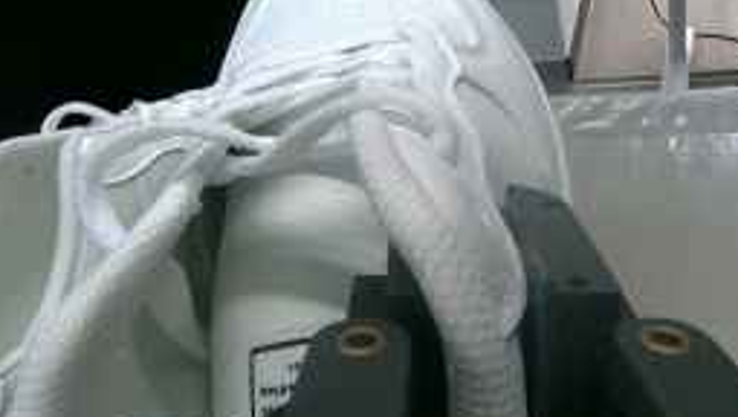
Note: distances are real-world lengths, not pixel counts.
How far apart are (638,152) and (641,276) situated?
68 millimetres

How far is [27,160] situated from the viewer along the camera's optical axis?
240 millimetres

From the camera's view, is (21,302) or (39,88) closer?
(21,302)

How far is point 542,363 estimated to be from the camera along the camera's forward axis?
0.07m

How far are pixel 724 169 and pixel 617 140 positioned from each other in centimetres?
4.8

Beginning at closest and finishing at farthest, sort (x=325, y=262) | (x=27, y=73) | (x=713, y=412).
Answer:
1. (x=713, y=412)
2. (x=325, y=262)
3. (x=27, y=73)

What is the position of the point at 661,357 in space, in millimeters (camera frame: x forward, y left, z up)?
(64, -31, -16)

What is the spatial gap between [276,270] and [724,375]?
6.7cm

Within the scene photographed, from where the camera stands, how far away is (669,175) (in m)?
0.26

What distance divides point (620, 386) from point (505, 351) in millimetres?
14

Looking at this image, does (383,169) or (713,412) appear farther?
(383,169)

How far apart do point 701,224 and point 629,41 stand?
172.3 centimetres

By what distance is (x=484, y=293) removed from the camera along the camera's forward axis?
0.08 m

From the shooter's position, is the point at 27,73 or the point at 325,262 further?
the point at 27,73

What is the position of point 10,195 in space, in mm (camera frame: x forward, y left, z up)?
(238, 129, 5)

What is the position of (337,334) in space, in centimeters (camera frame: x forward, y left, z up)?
(7.2, 0.3, -1.4)

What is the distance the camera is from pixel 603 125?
290mm

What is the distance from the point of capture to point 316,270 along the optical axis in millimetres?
103

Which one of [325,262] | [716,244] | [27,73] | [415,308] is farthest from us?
[27,73]

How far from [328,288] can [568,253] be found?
3.9cm

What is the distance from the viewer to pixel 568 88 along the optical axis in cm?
171.3

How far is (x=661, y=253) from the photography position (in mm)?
234

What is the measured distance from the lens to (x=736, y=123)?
263mm
